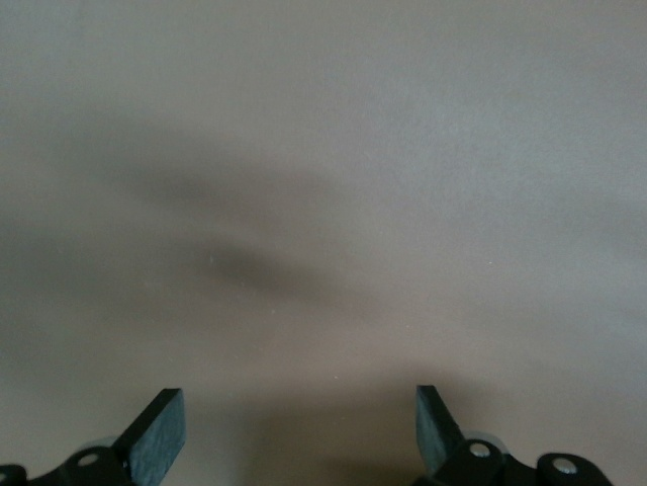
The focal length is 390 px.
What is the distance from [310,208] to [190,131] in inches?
4.05

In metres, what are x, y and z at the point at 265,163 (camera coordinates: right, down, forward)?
(-0.045, -0.061, 0.287)

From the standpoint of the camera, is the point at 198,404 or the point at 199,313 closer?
the point at 199,313

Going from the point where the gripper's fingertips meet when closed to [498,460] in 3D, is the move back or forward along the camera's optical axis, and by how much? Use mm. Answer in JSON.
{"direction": "back", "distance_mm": 64}

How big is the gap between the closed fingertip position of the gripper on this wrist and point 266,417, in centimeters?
20.0

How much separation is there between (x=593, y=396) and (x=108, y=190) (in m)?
0.428

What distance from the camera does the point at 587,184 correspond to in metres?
0.288

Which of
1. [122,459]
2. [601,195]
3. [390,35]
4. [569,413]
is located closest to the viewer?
[122,459]

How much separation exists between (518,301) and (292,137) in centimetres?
21.7

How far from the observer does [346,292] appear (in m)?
0.310

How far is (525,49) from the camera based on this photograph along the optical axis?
0.266 meters

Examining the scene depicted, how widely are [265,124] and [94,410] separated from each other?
0.287 metres

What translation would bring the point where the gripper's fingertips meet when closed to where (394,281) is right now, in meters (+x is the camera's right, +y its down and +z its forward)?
(0.064, -0.035, 0.143)

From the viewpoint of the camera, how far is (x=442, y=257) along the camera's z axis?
302 mm

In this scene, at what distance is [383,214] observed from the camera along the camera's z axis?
0.967 feet

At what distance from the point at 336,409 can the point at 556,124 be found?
0.282 m

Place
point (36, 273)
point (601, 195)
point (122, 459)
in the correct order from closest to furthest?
1. point (122, 459)
2. point (601, 195)
3. point (36, 273)

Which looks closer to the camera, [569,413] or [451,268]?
[451,268]

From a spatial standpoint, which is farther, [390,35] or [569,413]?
[569,413]

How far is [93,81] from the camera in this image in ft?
0.899

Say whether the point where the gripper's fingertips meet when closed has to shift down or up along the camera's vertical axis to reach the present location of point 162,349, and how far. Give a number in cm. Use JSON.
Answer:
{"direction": "down", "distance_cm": 2.3}

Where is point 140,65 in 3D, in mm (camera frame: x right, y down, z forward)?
(-130, -127, 271)

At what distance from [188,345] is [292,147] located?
182 millimetres

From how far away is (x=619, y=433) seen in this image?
340 millimetres

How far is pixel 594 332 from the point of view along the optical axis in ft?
1.038

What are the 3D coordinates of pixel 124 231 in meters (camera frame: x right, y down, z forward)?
(-0.156, -0.012, 0.300)

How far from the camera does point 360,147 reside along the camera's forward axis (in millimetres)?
283
